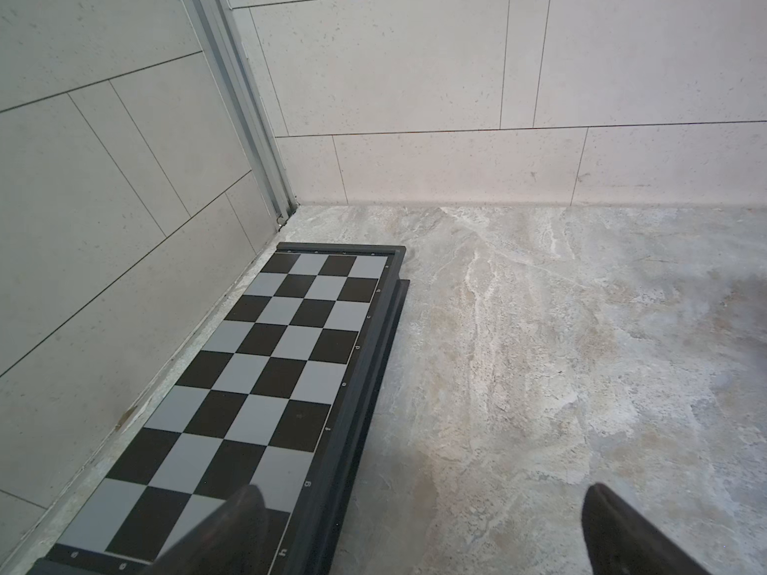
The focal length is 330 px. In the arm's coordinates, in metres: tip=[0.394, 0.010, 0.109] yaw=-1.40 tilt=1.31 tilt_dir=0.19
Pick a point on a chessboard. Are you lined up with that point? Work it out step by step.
Chessboard: at (262, 417)
Where the gripper would land if lowered straight down: (446, 572)
Error right in the picture ≈ -0.099 m
Error up in the picture ≈ 0.061 m
Picture right, in the arm's axes = (cos(yaw), sin(yaw)) = (cos(-1.40), sin(-1.40)) = (0.170, -0.985)
Picture up, in the arm's axes = (-sin(yaw), cos(yaw)) = (0.985, 0.170)
Move = error right × picture right + error up × picture up = -0.099 × (0.170, -0.985) + 0.061 × (0.985, 0.170) = (0.043, 0.108) m
Target = tip + move = (0.394, 0.010) + (0.043, 0.108) = (0.437, 0.118) m
Distance to move = √(0.043² + 0.108²) = 0.116 m
Lined up (within 0.02 m)? 0.116 ≥ 0.02, so no
